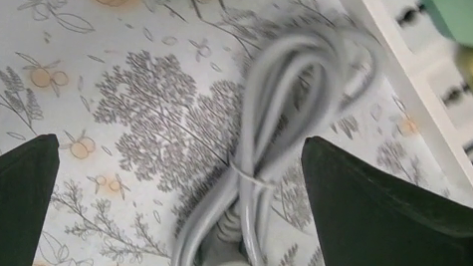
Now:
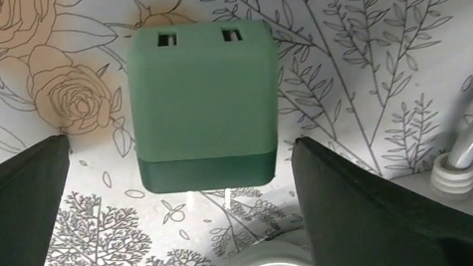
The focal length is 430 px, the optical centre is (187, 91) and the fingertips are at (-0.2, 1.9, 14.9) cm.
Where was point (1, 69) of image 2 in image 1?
out of view
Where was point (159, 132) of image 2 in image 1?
out of view
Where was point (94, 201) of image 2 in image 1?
[145, 56]
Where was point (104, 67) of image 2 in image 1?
out of view
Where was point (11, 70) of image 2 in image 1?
out of view
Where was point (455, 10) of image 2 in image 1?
out of view
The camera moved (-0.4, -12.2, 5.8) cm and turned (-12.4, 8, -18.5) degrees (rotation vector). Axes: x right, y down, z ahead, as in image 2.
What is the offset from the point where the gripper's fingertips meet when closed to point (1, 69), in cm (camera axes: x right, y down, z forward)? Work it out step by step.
Same point in image 1: out of view, so can't triangulate
Depth: about 13.6 cm
Right of the camera = (x - centre x) * depth / focal length = (1 - 187) * 13.6 / 430 = -5.9 cm
Down from the camera = (y - centre y) * depth / focal length = (69 - 91) * 13.6 / 430 = -0.7 cm
From the fingertips = (right, down, depth) - fingertips = (-5.9, -0.7, 13.6) - (-0.2, 1.9, 14.9) = (-5.7, -2.6, -1.3) cm
Is that point where the fingertips would close? no
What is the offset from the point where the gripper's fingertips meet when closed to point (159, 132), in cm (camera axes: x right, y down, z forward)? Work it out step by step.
Same point in image 1: out of view, so can't triangulate
Depth: about 11.8 cm
Right of the camera = (x - centre x) * depth / focal length = (159 - 187) * 11.8 / 430 = -0.8 cm
Down from the camera = (y - centre y) * depth / focal length = (132 - 91) * 11.8 / 430 = 1.1 cm
From the fingertips = (right, down, depth) - fingertips = (-0.8, 1.1, 11.8) - (-0.2, 1.9, 14.9) = (-0.6, -0.8, -3.1) cm
Is that point where the fingertips would close? no
